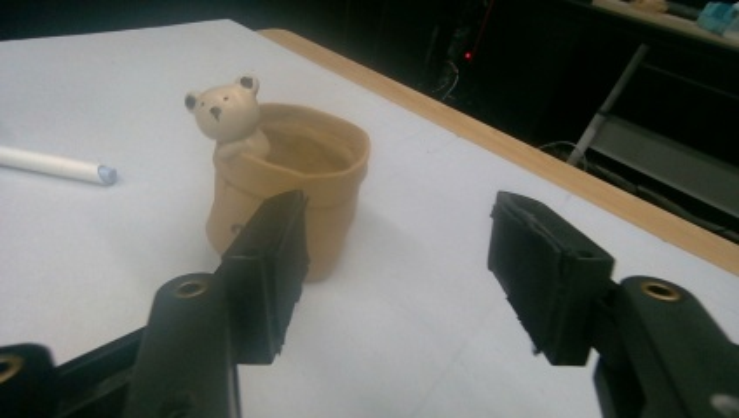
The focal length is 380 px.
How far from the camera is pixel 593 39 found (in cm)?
132.7

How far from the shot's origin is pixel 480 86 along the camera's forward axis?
1682 millimetres

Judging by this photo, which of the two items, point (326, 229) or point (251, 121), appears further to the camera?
point (326, 229)

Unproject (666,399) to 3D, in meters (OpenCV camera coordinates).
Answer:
(0.039, 0.025, 0.050)

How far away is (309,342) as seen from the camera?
0.626 ft

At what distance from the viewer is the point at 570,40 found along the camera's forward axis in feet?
4.476

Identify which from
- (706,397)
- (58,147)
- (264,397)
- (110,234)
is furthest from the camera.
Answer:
(58,147)

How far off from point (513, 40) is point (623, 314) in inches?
66.37

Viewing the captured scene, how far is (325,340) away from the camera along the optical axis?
0.634ft

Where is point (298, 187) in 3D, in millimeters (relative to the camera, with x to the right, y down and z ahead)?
(-32, -10, 173)

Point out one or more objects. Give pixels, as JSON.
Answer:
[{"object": "bear cup", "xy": [288, 187]}]

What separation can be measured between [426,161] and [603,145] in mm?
1398

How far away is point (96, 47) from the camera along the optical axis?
405 millimetres

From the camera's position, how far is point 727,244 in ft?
1.168

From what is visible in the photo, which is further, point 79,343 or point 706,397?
point 79,343

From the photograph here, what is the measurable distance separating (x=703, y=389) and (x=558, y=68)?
64.36 inches

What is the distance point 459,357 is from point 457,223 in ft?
0.363

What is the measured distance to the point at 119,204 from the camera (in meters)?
0.239
